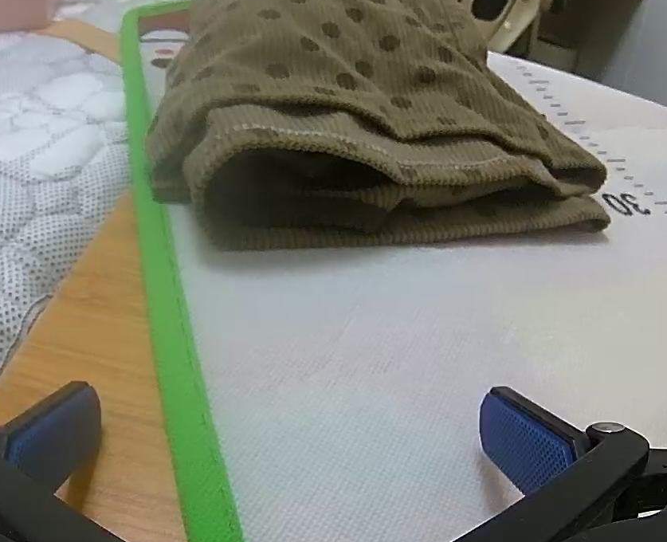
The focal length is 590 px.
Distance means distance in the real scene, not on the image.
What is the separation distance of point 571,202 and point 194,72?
0.612ft

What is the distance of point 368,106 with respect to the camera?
9.48 inches

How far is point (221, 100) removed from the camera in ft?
0.707

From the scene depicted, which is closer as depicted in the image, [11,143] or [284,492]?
[284,492]

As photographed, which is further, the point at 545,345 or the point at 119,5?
the point at 119,5

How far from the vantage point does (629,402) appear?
0.185m

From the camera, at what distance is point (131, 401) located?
15.6cm

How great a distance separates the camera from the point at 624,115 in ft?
1.382

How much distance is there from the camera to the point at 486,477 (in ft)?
0.504

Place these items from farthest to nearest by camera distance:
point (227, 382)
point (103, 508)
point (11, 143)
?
point (11, 143)
point (227, 382)
point (103, 508)

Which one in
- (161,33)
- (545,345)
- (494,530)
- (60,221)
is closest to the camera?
(494,530)

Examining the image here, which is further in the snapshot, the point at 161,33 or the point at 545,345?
the point at 161,33

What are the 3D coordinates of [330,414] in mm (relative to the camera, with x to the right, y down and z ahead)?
(-1, 40, 163)

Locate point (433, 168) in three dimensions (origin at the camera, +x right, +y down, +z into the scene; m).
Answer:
(0.041, -0.041, 0.237)

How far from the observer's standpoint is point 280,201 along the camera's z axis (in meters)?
0.220

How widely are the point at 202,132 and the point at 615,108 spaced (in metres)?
0.355

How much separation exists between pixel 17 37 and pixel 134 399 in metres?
0.376

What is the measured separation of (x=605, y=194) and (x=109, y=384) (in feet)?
0.930

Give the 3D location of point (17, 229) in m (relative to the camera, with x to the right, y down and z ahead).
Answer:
(-0.128, -0.016, 0.217)

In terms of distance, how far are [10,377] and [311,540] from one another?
9.8 centimetres

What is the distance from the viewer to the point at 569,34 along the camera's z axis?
5.978 ft

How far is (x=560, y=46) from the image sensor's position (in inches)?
71.40

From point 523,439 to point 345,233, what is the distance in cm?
12.6
